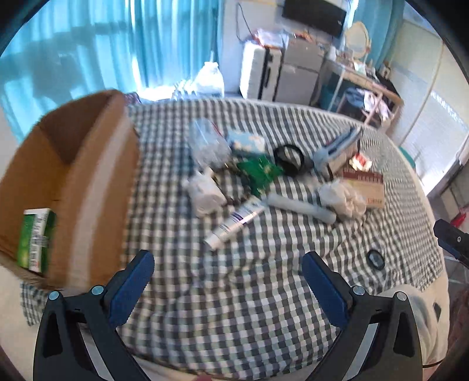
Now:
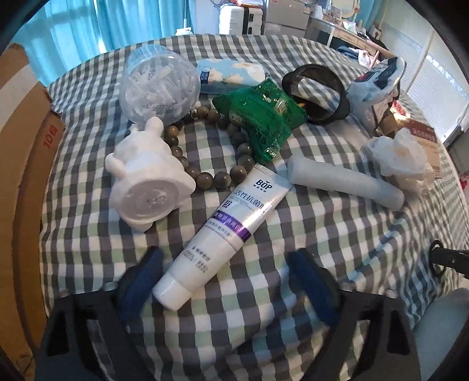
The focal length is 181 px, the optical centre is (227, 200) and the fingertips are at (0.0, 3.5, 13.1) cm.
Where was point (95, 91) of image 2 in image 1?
[161, 133]
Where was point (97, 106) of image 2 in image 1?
[166, 147]
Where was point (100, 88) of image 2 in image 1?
[165, 132]
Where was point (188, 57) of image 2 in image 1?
[222, 123]
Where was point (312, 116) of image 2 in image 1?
[287, 171]
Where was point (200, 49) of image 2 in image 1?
[229, 116]
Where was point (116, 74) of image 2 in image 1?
[175, 124]
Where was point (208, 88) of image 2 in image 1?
[234, 152]
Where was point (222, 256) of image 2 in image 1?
[235, 229]
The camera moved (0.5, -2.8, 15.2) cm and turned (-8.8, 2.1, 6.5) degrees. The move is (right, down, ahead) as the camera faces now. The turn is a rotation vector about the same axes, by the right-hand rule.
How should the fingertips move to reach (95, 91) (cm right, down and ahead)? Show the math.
Match in image 1: (161, 133)
Lens distortion: too large to triangulate
Depth ~ 15.6 cm
Right of the camera ~ -17.5 cm
Down from the camera ~ -14.5 cm
Offset = (right, down, depth) - fingertips = (-17.5, -14.5, 15.6) - (0.0, 3.5, 13.1) = (-17.5, -18.0, 2.5) cm
Between the fingers? no
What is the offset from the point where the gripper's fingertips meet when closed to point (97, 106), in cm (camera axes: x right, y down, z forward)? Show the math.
Match in image 1: (166, 147)
Lens distortion: too large to triangulate
Depth ~ 14.8 cm
Right of the camera ~ -15.2 cm
Down from the camera ~ -11.0 cm
Offset = (right, down, depth) - fingertips = (-15.2, -11.0, 14.8) - (0.0, 3.5, 13.1) = (-15.2, -14.5, 1.7) cm
Between the fingers? no
